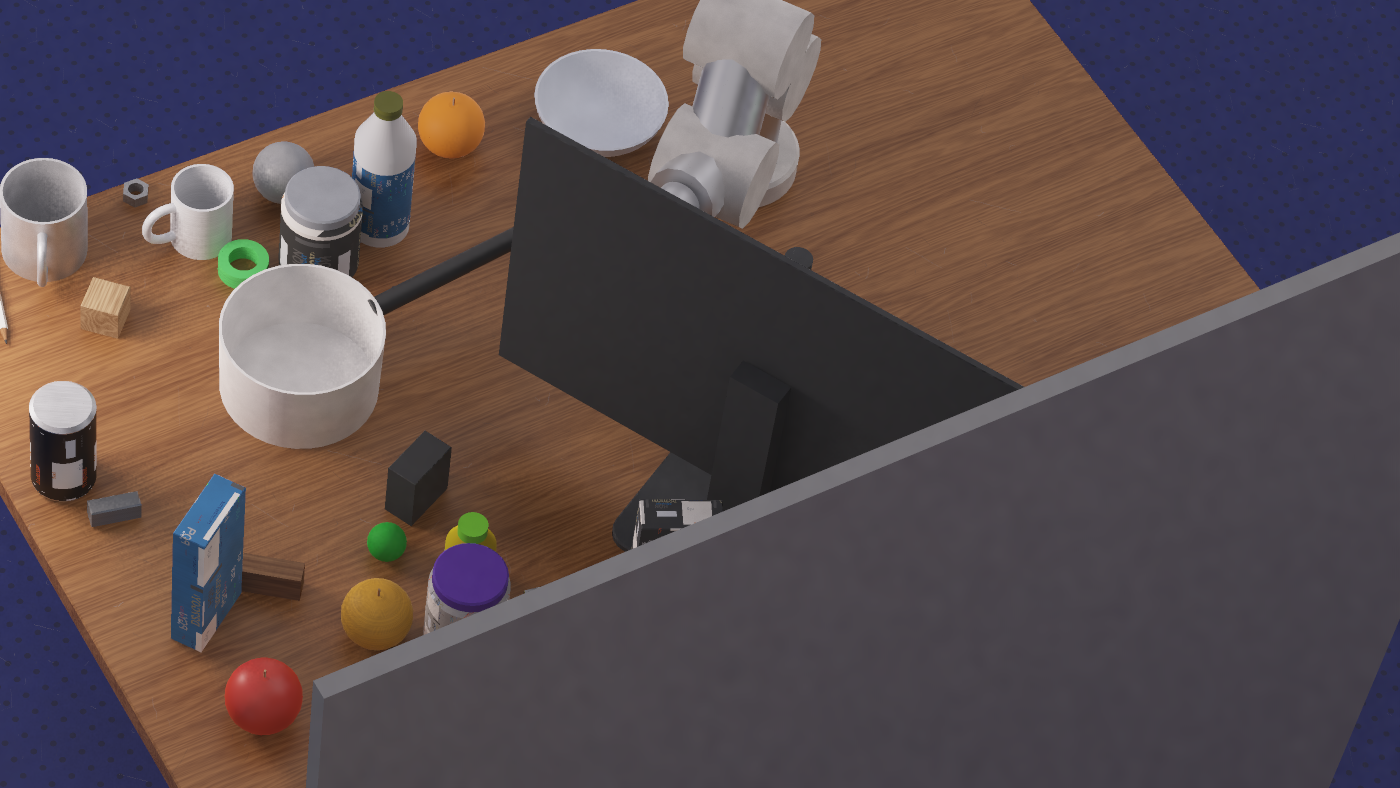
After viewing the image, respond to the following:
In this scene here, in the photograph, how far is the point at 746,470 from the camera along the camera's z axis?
14.025ft

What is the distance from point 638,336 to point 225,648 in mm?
512

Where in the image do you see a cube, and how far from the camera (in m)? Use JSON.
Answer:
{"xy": [105, 307], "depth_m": 4.456}

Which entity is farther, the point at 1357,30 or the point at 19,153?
the point at 1357,30

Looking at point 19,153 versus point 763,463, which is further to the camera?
point 19,153

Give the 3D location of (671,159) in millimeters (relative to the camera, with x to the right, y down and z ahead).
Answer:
(-29, -242, 4459)

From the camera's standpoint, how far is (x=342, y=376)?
14.702 feet

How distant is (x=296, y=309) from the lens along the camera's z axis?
4.501 m

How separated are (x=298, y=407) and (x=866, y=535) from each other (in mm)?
740

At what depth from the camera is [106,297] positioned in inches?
175.75

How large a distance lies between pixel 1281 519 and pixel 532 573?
2.481 feet

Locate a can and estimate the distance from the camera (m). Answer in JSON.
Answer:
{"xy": [63, 440], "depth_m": 4.266}

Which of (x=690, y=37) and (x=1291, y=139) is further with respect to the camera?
(x=1291, y=139)

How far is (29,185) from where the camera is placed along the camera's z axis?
452.1 centimetres

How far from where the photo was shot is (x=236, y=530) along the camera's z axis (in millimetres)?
4197

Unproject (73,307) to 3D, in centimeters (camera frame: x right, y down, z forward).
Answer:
(-65.3, -9.0, 450.3)

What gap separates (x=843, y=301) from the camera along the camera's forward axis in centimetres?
405.4

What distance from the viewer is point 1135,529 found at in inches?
164.48

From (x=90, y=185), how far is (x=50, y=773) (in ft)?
2.856
